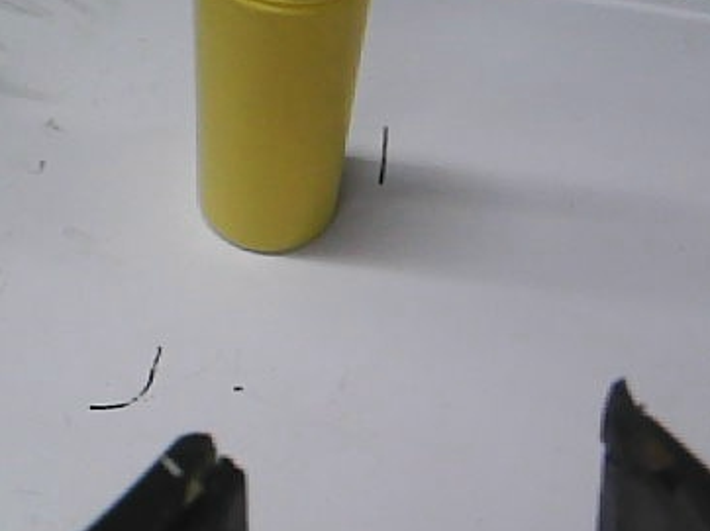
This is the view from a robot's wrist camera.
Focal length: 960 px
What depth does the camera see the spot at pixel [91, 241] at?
~42.4 cm
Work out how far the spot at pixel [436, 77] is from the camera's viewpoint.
~51.0 cm
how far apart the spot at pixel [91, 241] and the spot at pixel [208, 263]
~5.1 cm
